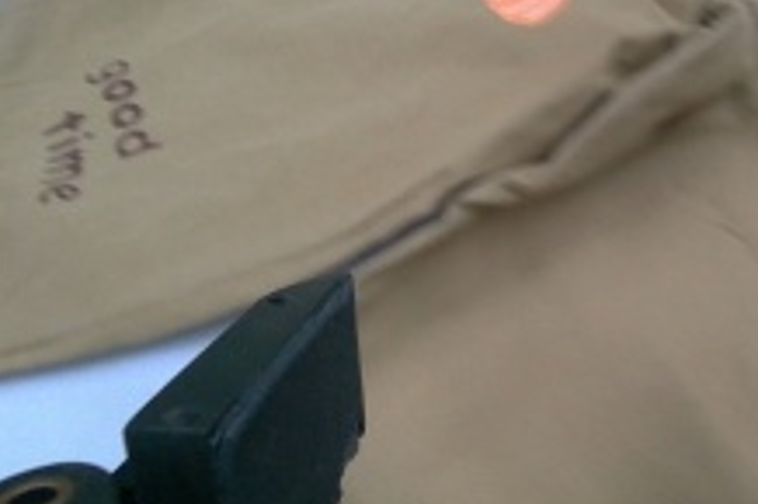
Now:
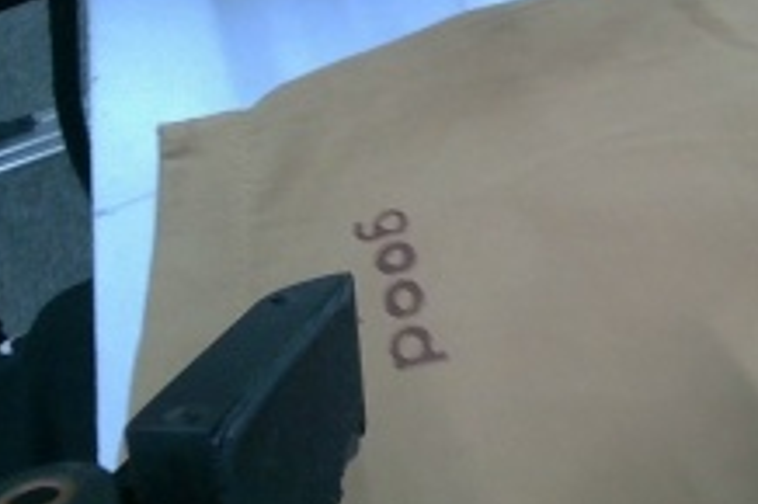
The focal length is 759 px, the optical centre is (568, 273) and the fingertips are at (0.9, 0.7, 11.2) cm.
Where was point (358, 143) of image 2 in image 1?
[85, 19]
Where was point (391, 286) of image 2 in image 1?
[115, 109]
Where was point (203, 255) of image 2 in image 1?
out of view
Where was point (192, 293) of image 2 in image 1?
out of view
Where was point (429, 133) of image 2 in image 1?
[143, 5]
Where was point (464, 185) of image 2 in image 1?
[173, 36]
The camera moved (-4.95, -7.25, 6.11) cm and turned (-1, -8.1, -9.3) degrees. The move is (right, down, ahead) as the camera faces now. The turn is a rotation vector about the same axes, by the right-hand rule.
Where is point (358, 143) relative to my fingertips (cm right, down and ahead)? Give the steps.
Match in image 1: (85, 19)
Lens distortion: small
With the camera's turn undone = (85, 19) rotated by (1, 8.1, 9.3) degrees = (265, -39)
Disparity in y = -39 - 143 = -182 px
Pixels from centre = -39 - 273 = -312 px
Depth = (focal length * move down - pixels from centre * move ahead) / disparity = (759 * (-7.25) - (-312) * 6.11) / (-182) = (-5502.75 - (-1906.32)) / (-182) = -3596.43 / (-182) = 19.8 cm
Right of the camera = (x - centre x) * depth / focal length = (358 - 568) * 19.8 / 759 = -5.5 cm
Down from the camera = (y - centre y) * depth / focal length = (143 - 273) * 19.8 / 759 = -3.4 cm
Offset = (right, down, depth) - fingertips = (-5.5, -3.4, 19.8) - (0.9, 0.7, 11.2) = (-6.4, -4.1, 8.6) cm
If I closed now, would that point be between the fingertips? no
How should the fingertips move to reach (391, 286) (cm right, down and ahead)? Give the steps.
Match in image 1: (115, 109)
Lens distortion: small
With the camera's turn undone = (115, 109) rotated by (1, 8.1, 9.3) degrees = (278, 48)
Disparity in y = 48 - 286 = -238 px
Pixels from centre = 48 - 273 = -225 px
Depth = (focal length * move down - pixels from centre * move ahead) / disparity = (759 * (-7.25) - (-225) * 6.11) / (-238) = (-5502.75 - (-1374.75)) / (-238) = -4128 / (-238) = 17.3 cm
Right of the camera = (x - centre x) * depth / focal length = (391 - 568) * 17.3 / 759 = -4.0 cm
Down from the camera = (y - centre y) * depth / focal length = (286 - 273) * 17.3 / 759 = 0.3 cm
Offset = (right, down, depth) - fingertips = (-4.0, 0.3, 17.3) - (0.9, 0.7, 11.2) = (-4.9, -0.4, 6.1) cm
If I closed now, would that point be between the fingertips? no
